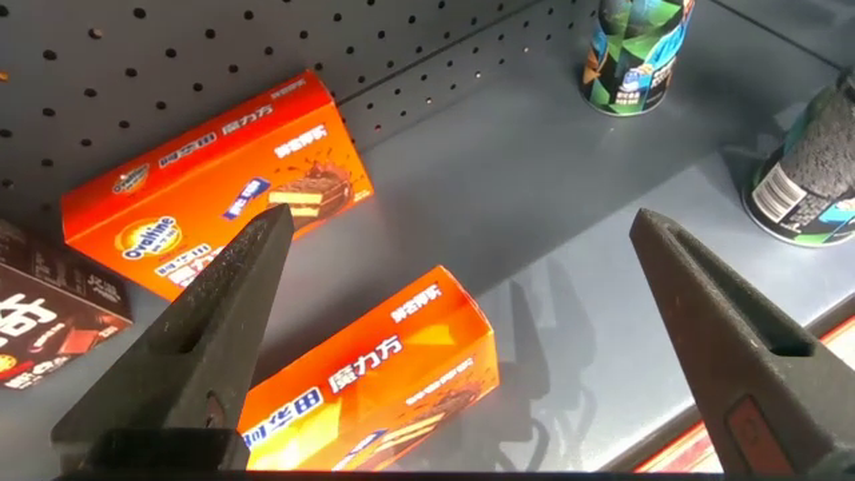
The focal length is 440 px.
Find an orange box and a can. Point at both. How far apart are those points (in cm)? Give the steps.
Orange box: pixel (152, 218), depth ≈ 26.2 cm
Can: pixel (643, 26), depth ≈ 28.2 cm
Offset across the image ≈ 32.7 cm
Depth offset = 28.2 - 26.2 = 2.0 cm
Total distance = √(offset across the image² + depth offset²) = √(32.7² + 2.0²) = 32.8 cm
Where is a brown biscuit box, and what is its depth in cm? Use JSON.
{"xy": [63, 298], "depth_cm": 27.3}
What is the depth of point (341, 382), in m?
0.171
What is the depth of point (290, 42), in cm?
28.0
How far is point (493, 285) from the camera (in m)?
0.296
